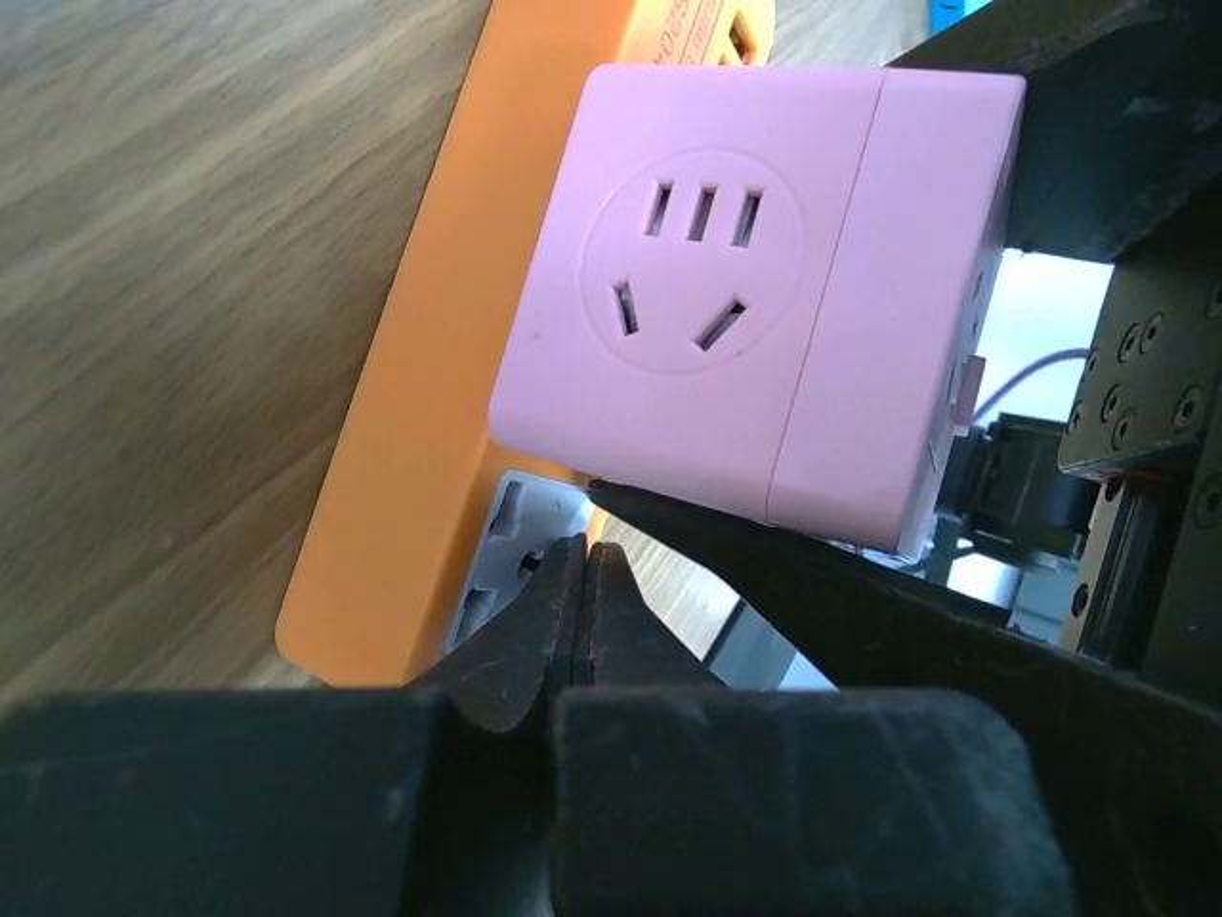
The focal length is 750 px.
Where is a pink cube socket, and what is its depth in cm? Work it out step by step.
Location: (753, 306)
Edges: (708, 505), (812, 70)
Span in pixels = √((812 - 708)² + (505 - 70)²) = 447 px
Physical span ≈ 5.7 cm
Depth = focal length · physical span / span in pixels = 750 · 5.7 / 447 = 9.6 cm
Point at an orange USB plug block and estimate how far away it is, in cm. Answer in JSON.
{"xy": [371, 602], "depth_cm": 12.3}
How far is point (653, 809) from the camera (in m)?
0.031
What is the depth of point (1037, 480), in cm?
41.3
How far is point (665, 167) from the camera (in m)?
0.102
